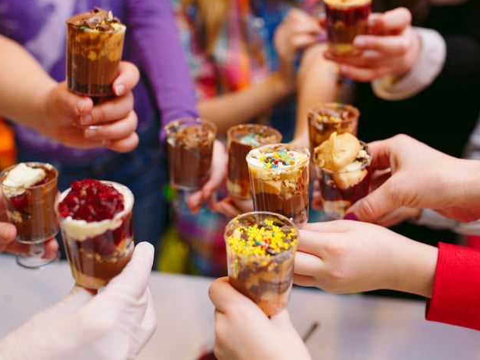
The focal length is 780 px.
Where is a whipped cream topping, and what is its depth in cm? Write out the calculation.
Pixel: (95, 226)
Edge pixels: (63, 231), (134, 199)
Span in the image = sqrt((134 - 63)^2 + (231 - 199)^2) = 78 px
Actual span: about 5.1 cm
Depth = focal length * actual span / span in the image = 780 * 5.1 / 78 = 51.0 cm
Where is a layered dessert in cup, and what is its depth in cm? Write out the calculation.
Pixel: (96, 230)
Edge pixels: (94, 179), (98, 289)
Span in the image = sqrt((98 - 94)^2 + (289 - 179)^2) = 110 px
Actual span: about 7.3 cm
Depth = focal length * actual span / span in the image = 780 * 7.3 / 110 = 51.8 cm
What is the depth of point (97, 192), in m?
0.52
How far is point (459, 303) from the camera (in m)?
0.58
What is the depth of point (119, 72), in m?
0.66
